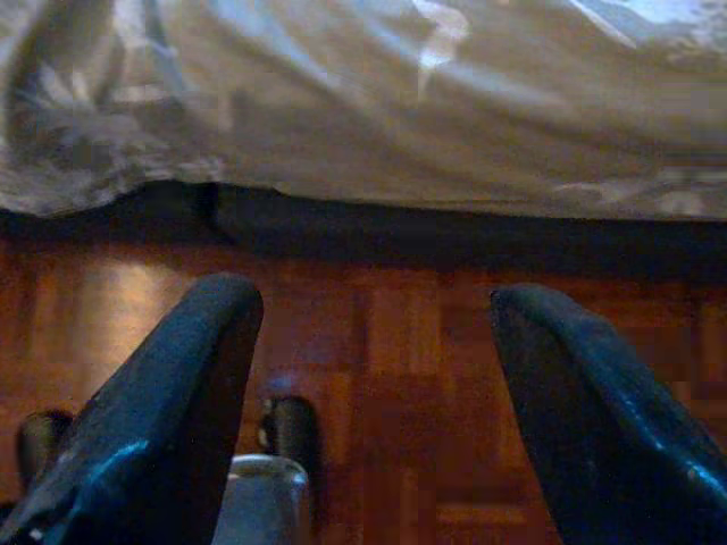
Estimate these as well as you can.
**Question:** Pixel (168, 119) — depth in centimeters?
**Answer:** about 29.0 cm

**Question:** Which object has the greater depth, pixel (252, 421) or pixel (206, 299)?
**Answer:** pixel (252, 421)

**Question:** Straight-line distance, pixel (484, 488) to pixel (449, 412) in centimeters?
**Answer:** about 11.9 cm

**Question:** Compute the depth of pixel (484, 488) in camera coordinates. I need it in centimeters.
**Answer:** about 65.1 cm

